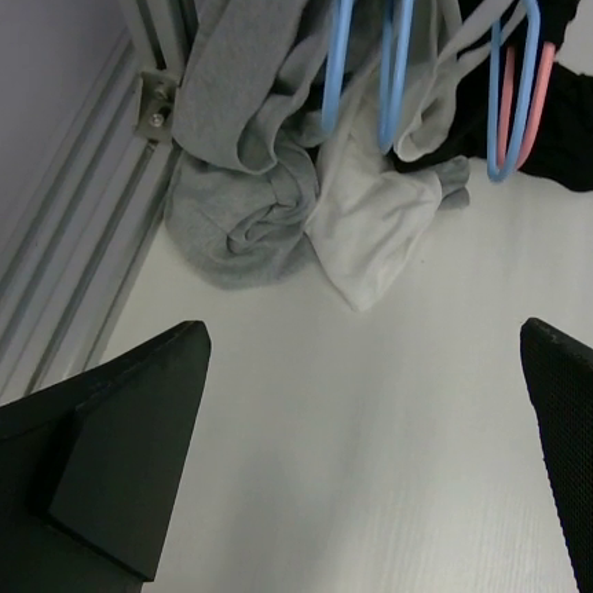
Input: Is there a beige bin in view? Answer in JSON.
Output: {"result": false}
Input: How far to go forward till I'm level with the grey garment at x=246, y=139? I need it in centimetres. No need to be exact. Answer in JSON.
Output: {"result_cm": 22}
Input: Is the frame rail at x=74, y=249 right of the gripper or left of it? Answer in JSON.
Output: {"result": "left"}
